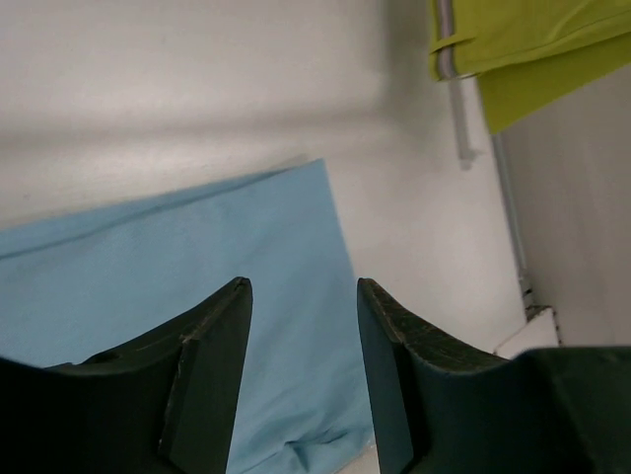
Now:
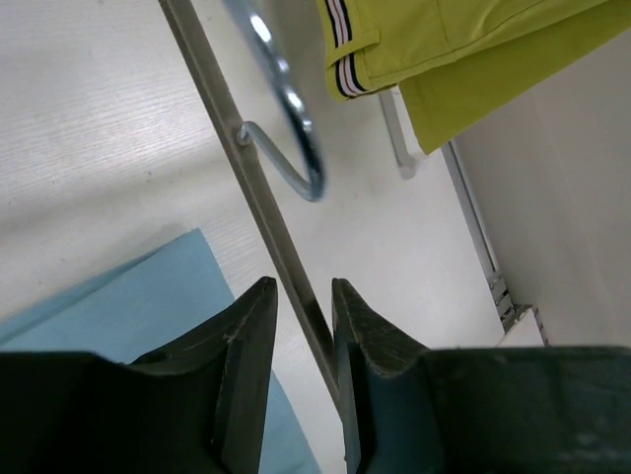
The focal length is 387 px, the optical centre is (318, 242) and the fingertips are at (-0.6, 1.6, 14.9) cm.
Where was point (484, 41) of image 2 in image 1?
[556, 45]
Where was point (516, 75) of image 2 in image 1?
[575, 75]
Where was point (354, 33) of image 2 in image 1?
[457, 29]
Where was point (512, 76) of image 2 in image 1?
[572, 75]
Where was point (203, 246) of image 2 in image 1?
[322, 176]
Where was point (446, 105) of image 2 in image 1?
[511, 96]
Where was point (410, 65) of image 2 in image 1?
[497, 56]
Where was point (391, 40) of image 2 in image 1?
[486, 37]
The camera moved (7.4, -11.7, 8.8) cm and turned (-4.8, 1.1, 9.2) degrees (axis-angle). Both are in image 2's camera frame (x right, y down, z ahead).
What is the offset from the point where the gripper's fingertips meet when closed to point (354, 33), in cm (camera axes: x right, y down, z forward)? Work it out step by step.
In image 1: (457, 29)
Lens distortion: small
Without the rotation = (457, 29) rotated by (4.8, -1.1, -9.2) degrees = (416, -34)
Shift in y = -34 - 33 = -67 px
Pixels from centre = -34 - 242 = -276 px
Depth = (focal length * move down - pixels from centre * move ahead) / shift = (387 * (-11.7) - (-276) * 8.8) / (-67) = (-4527.9 - (-2428.8)) / (-67) = -2099.1 / (-67) = 31.3 cm
Right of the camera ~ 3.0 cm
Down from the camera ~ -17.1 cm
Offset = (right, down, depth) - fingertips = (3.0, -17.1, 31.3) - (-0.6, 1.6, 14.9) = (3.6, -18.7, 16.4) cm
If I closed now, would that point be between the fingertips? no
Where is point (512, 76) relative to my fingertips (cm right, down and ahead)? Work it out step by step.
In image 1: (572, 75)
Lens distortion: small
Without the rotation = (572, 75) rotated by (4.8, -1.1, -9.2) degrees = (539, -3)
Shift in y = -3 - 76 = -79 px
Pixels from centre = -3 - 242 = -245 px
Depth = (focal length * move down - pixels from centre * move ahead) / shift = (387 * (-11.7) - (-245) * 8.8) / (-79) = (-4527.9 - (-2156)) / (-79) = -2371.9 / (-79) = 30.0 cm
Right of the camera ~ 15.2 cm
Down from the camera ~ -13.0 cm
Offset = (right, down, depth) - fingertips = (15.2, -13.0, 30.0) - (-0.6, 1.6, 14.9) = (15.8, -14.6, 15.1) cm
If I closed now, would that point be between the fingertips? no
